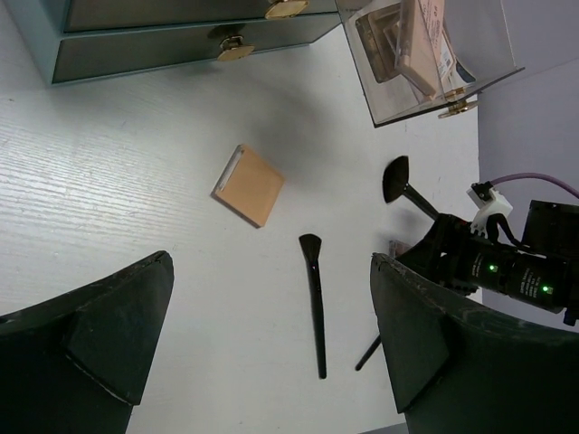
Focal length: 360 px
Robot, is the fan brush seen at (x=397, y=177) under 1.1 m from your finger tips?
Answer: yes
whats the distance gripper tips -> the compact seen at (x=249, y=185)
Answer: 24.5 cm.
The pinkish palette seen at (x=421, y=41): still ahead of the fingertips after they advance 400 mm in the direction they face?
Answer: no
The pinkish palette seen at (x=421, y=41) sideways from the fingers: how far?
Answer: Approximately 10.8 cm to the right.
